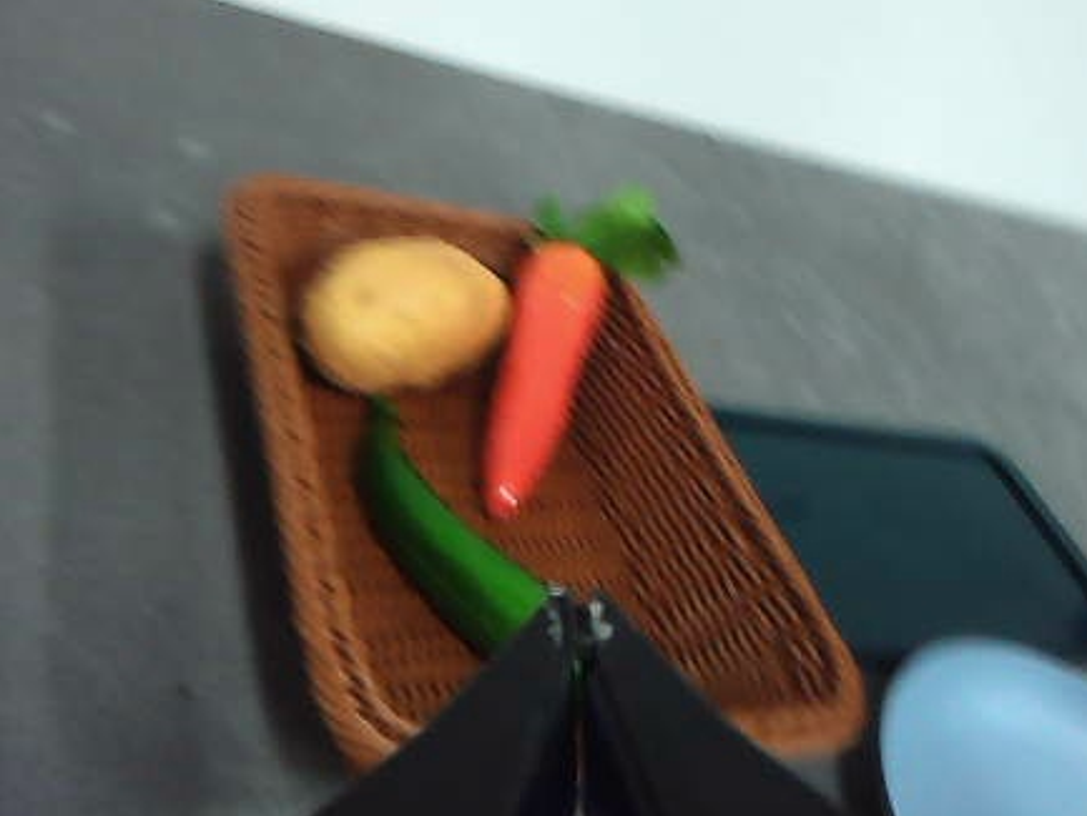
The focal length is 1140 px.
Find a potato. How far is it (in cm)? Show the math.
Position in the image: (402, 310)
Endpoints: (299, 316), (510, 316)
Size in pixels = 510 − 299 = 211 px
True size ≈ 9.1 cm
Depth = focal length × true size ÷ size in pixels = 1140 × 9.1 ÷ 211 = 49.2 cm
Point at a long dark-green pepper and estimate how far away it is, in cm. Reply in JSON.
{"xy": [440, 541], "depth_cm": 40.3}
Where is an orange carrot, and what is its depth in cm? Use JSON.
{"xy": [538, 370], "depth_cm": 47.7}
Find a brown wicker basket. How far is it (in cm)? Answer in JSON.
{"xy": [726, 553], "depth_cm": 44.3}
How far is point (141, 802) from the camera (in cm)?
32.8
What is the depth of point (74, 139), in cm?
55.0
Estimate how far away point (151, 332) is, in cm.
47.2
